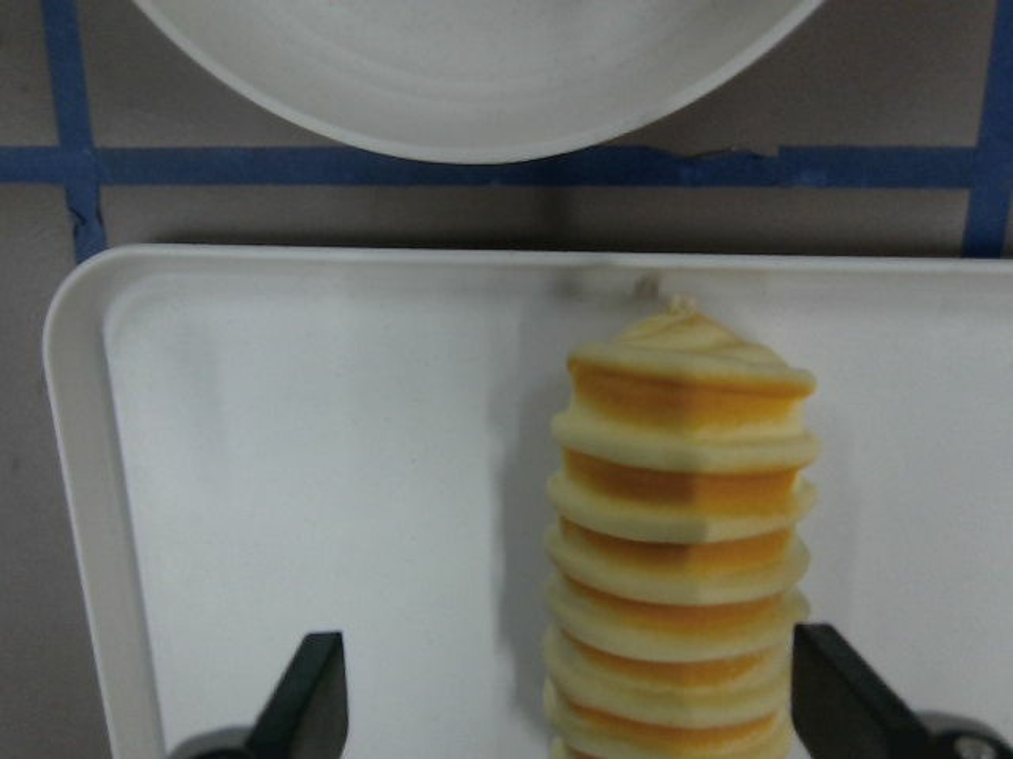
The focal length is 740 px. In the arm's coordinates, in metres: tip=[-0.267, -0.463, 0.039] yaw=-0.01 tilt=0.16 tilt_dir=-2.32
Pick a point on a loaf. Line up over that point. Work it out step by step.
Loaf: at (681, 536)
Going straight down, the gripper lands at: (564, 627)
Offset right in the image ≈ 0.025 m
Offset up in the image ≈ 0.024 m
Image right, in the arm's axes = (cos(yaw), sin(yaw)) = (cos(-0.01), sin(-0.01)) = (1.000, -0.010)
Image up, in the arm's axes = (-sin(yaw), cos(yaw)) = (0.010, 1.000)
Move = offset right × image right + offset up × image up = 0.025 × (1.000, -0.010) + 0.024 × (0.010, 1.000) = (0.025, 0.024) m
New position = tip + move = (-0.267, -0.463) + (0.025, 0.024) = (-0.242, -0.439) m
Distance to move = √(0.025² + 0.024²) = 0.035 m
Already lined up (within 0.02 m)? 0.035 ≥ 0.02, so no
